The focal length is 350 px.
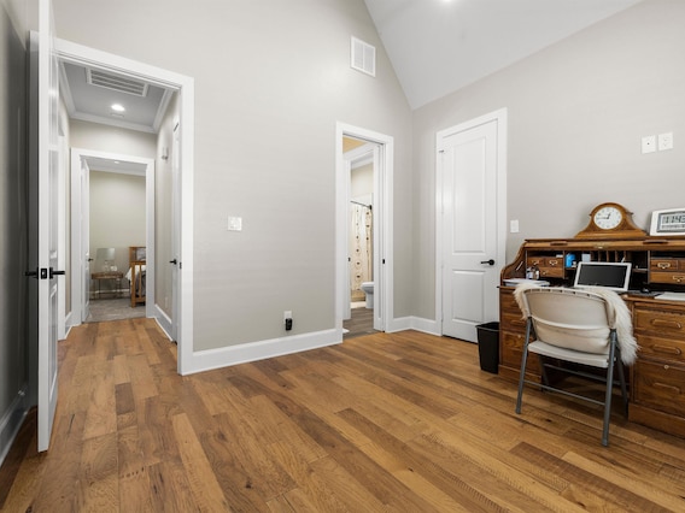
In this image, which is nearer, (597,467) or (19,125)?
(597,467)

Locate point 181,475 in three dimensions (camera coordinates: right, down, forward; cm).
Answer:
(-71, 97, 159)

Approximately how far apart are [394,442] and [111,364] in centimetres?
264

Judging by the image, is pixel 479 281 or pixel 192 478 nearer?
pixel 192 478

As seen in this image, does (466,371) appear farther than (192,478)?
Yes

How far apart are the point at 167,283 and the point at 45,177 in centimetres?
281

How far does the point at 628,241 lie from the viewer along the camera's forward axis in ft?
7.64

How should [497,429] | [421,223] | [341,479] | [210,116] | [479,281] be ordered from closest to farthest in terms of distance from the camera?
1. [341,479]
2. [497,429]
3. [210,116]
4. [479,281]
5. [421,223]

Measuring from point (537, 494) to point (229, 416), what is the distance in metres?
1.64

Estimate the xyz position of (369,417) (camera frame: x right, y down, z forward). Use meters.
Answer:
(0.17, 0.96, 2.09)

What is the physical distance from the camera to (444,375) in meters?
2.78

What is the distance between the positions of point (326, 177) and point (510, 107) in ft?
6.37

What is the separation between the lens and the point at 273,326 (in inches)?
131

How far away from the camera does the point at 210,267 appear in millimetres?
2985

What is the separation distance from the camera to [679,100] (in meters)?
2.34

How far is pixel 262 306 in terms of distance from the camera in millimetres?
3256

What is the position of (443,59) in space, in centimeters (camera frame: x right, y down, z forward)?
(110, -214, 376)

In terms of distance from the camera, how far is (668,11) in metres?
2.38

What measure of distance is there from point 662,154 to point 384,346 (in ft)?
9.05

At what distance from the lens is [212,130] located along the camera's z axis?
299 centimetres

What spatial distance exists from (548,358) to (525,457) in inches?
47.0

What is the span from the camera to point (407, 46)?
398 centimetres

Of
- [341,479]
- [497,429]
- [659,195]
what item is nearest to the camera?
[341,479]
